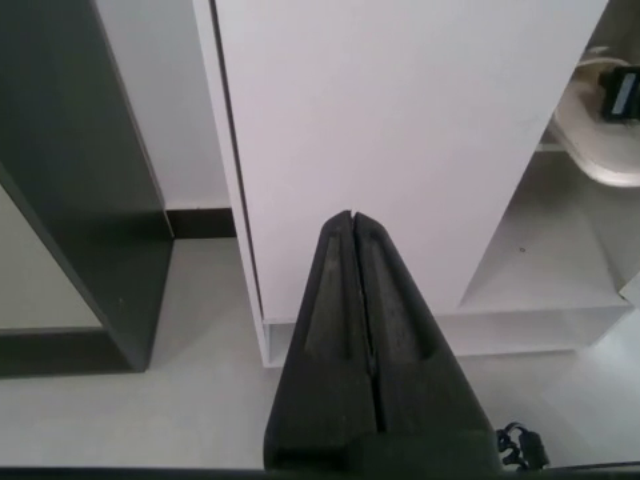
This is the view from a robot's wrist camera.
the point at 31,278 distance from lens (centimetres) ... 38.8
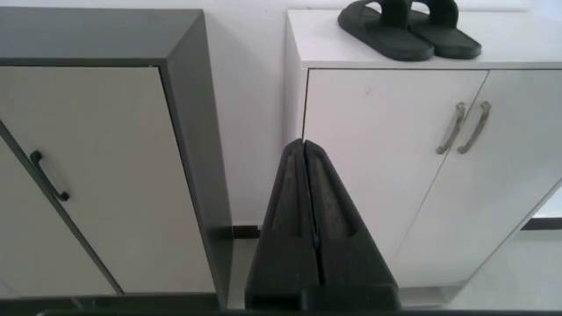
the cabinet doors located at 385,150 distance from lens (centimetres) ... 40.6
